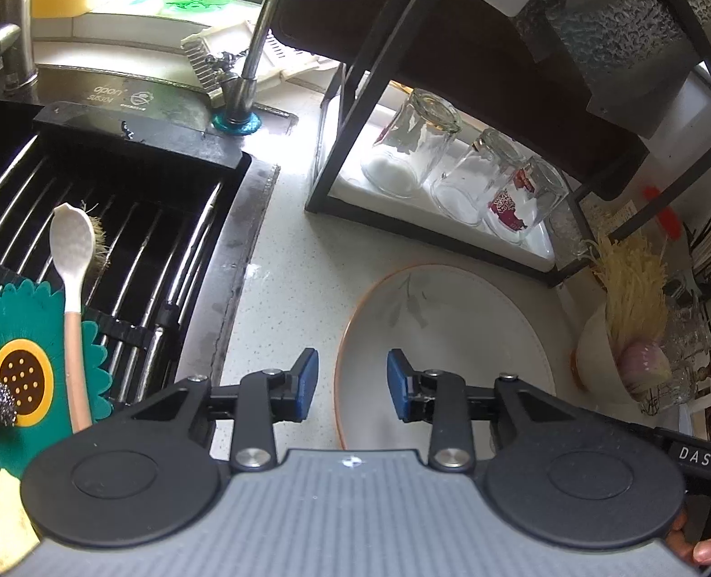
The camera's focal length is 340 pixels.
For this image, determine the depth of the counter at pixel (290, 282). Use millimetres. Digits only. 221
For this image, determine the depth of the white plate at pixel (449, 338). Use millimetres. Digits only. 244
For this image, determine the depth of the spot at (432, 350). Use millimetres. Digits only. 237
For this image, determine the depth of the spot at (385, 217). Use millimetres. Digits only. 268
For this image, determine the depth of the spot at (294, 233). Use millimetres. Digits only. 240
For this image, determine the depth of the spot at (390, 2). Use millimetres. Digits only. 161
